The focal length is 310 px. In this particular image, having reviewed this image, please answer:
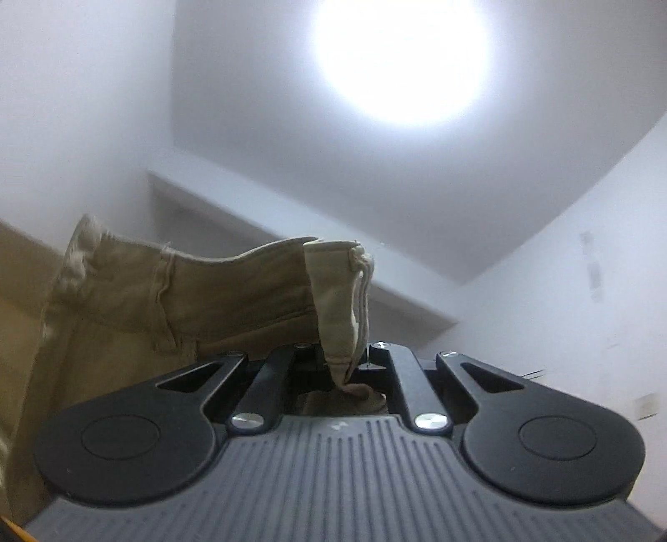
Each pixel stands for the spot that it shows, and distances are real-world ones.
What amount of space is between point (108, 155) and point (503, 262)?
2944 mm

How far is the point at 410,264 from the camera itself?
2.429 m

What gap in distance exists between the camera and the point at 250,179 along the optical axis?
2.287 m

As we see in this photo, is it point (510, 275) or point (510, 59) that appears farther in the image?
point (510, 275)

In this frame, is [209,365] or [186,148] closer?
[209,365]

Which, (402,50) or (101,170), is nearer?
(402,50)

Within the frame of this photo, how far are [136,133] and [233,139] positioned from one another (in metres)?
0.759

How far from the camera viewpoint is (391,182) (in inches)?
76.19

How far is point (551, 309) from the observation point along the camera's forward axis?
1.493 metres

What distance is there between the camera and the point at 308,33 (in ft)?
4.289

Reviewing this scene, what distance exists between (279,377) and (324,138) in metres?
1.955

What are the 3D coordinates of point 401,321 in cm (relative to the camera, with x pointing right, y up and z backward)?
(53.6, -43.0, -265.2)

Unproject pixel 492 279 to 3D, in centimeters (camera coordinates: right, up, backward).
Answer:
(115.8, -5.8, -215.5)

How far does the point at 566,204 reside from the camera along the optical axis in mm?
1552

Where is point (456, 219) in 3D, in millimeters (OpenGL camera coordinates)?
(785, 357, -1978)

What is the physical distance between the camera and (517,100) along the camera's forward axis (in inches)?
48.67

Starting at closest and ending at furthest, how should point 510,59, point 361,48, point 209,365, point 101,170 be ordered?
1. point 209,365
2. point 510,59
3. point 361,48
4. point 101,170

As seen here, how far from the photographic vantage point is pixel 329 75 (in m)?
1.490

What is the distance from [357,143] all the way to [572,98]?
1.311 metres

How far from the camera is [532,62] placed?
1.042 meters

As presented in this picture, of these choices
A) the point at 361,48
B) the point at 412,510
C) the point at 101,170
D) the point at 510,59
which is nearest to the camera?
the point at 412,510

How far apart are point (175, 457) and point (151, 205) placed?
2966mm

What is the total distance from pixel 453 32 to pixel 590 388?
5.948 ft
